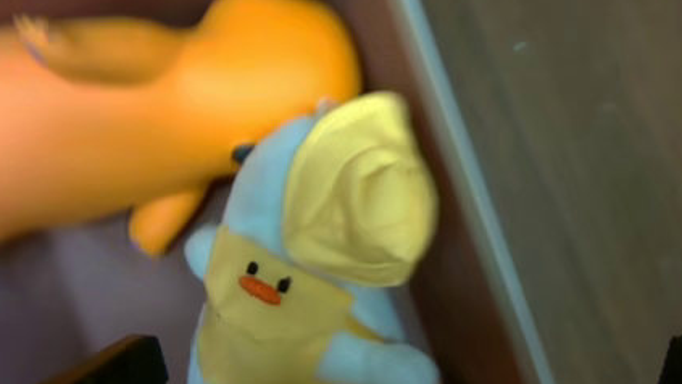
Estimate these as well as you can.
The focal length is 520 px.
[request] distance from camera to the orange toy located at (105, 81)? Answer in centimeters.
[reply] The depth is 15.1 centimeters.
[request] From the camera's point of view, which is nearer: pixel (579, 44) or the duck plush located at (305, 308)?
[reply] The duck plush located at (305, 308), it seems.
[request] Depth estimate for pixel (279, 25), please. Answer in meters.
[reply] Depth: 0.171 meters.
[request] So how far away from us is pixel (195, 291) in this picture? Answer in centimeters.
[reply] About 21.5 centimeters.
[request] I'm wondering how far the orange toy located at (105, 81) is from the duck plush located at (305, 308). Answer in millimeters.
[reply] It comes to 85 millimeters.
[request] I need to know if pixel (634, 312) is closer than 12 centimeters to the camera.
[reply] Nope.
